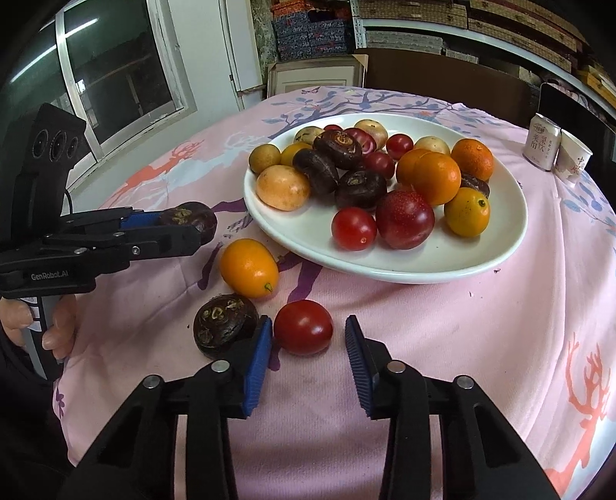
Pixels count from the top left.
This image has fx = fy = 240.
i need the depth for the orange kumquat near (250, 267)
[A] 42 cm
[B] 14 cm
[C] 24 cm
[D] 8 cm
B
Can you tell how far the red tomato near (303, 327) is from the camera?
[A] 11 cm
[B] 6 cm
A
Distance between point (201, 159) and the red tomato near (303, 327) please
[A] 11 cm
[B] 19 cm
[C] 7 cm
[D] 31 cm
D
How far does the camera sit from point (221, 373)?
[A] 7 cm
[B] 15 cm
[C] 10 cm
A
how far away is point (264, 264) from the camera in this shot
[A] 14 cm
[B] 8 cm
A
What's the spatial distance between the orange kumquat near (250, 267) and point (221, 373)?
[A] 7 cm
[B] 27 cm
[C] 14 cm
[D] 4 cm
A
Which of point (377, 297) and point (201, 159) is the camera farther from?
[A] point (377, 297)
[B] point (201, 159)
B
